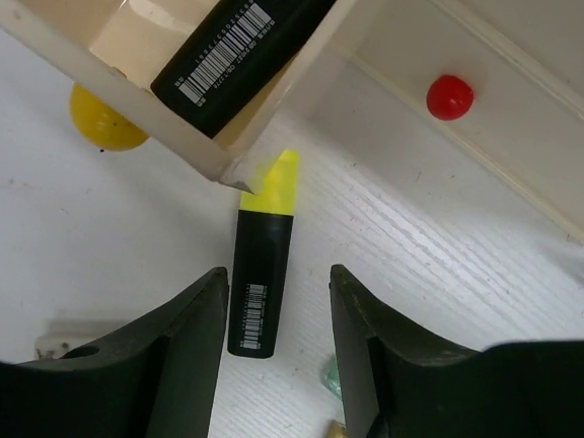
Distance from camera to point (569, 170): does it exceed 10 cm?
Yes
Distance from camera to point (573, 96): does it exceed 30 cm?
No
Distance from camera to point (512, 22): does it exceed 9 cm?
Yes
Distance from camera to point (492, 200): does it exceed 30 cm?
No
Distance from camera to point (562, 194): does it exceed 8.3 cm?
Yes
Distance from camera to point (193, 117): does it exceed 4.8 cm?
Yes
